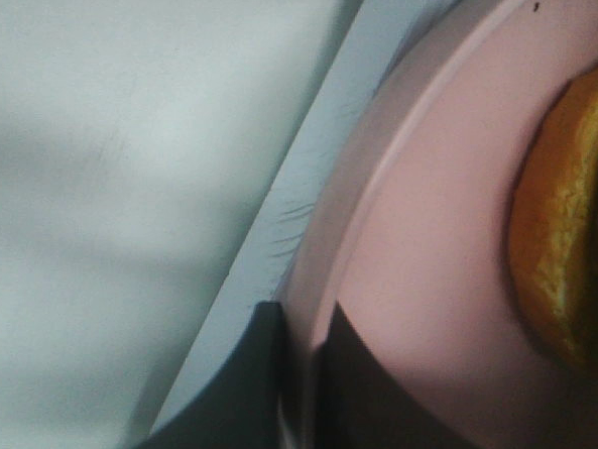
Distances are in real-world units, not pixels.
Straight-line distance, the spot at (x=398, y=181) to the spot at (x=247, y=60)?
8.8cm

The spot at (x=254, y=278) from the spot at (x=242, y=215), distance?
4.0cm

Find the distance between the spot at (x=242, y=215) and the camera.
20.5cm

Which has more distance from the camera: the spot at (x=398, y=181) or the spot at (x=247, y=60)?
the spot at (x=247, y=60)

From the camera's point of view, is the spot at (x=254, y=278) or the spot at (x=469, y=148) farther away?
the spot at (x=254, y=278)

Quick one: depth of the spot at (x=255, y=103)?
19.0cm

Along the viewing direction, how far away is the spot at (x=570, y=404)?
17.3cm

